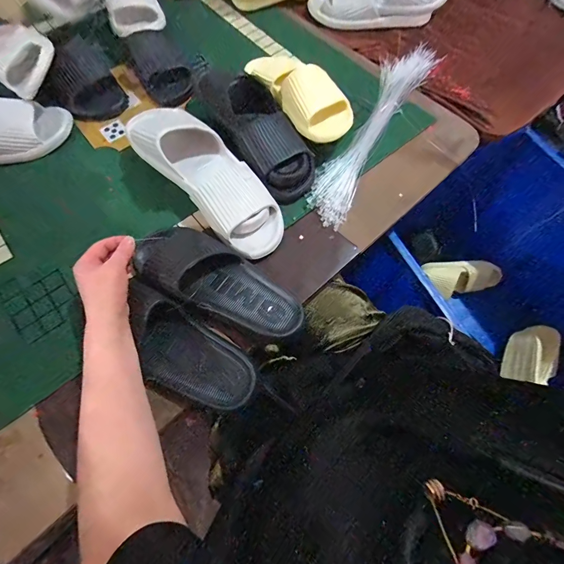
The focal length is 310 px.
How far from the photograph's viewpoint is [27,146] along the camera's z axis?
21.99 inches

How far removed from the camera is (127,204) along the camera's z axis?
0.542 m

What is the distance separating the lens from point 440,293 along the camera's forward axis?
3.426 feet

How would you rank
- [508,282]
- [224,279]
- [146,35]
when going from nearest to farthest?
1. [224,279]
2. [146,35]
3. [508,282]

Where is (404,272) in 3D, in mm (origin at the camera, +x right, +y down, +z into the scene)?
(245, -20, 625)

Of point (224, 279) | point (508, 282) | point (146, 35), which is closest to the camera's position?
point (224, 279)

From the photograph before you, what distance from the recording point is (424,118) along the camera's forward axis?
0.581 metres

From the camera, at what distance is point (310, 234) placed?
1.689 feet

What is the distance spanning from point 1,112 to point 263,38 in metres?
0.526

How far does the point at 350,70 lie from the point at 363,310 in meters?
0.533

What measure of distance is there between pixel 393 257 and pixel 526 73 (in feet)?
1.827

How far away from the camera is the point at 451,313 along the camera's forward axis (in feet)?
3.395

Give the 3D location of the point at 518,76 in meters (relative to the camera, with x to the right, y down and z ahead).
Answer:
(0.563, -0.490, 0.745)

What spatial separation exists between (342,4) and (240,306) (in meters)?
0.723

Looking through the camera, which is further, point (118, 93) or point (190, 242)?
point (118, 93)

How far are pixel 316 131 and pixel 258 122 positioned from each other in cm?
10.9

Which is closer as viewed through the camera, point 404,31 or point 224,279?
point 224,279

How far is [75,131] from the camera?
23.59 inches

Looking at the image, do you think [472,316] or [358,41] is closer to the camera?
[358,41]

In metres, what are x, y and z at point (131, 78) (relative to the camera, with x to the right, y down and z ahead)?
(-0.305, -0.414, 0.636)

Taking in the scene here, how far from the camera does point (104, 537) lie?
260 millimetres

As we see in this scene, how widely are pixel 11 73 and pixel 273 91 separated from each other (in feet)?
1.507

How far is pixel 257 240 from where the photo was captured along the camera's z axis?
0.482 metres
